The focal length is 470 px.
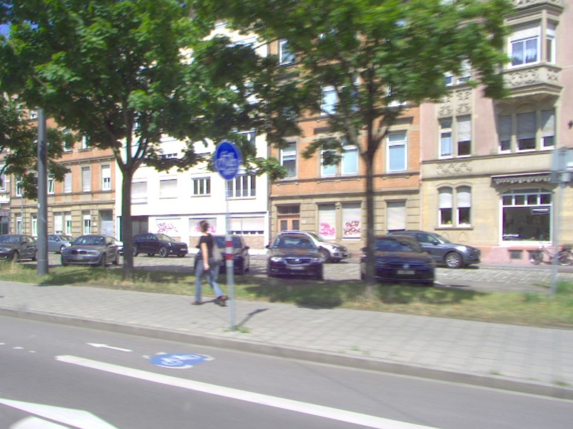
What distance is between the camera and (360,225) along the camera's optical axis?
90.8 ft

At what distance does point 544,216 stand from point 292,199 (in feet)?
47.1

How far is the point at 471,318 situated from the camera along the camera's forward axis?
821 centimetres

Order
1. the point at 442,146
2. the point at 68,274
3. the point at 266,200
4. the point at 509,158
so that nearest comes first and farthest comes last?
the point at 68,274
the point at 509,158
the point at 442,146
the point at 266,200

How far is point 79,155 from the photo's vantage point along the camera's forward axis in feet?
127

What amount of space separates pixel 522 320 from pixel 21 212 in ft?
148

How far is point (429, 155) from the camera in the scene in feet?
84.5

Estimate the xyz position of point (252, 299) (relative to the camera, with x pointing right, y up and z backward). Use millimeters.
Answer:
(-744, -1793, -10156)

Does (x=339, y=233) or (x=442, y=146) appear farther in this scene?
(x=339, y=233)

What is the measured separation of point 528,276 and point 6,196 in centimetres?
4380

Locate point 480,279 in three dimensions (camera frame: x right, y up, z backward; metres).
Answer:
(6.86, -2.25, -17.13)

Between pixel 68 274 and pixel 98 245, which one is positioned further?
pixel 98 245

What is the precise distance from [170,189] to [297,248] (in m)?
21.4

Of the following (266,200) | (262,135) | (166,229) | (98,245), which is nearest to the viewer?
(262,135)

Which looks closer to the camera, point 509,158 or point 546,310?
point 546,310

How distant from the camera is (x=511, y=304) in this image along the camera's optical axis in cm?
965

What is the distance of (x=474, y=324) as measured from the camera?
775cm

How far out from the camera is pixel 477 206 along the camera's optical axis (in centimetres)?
2440

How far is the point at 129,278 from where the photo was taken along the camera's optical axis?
12865 mm

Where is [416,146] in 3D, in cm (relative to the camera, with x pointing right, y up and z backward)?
(698, 352, -2614)

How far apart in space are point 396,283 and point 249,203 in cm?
1932

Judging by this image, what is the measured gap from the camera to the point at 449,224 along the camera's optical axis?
25664mm

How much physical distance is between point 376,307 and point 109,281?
7.54m
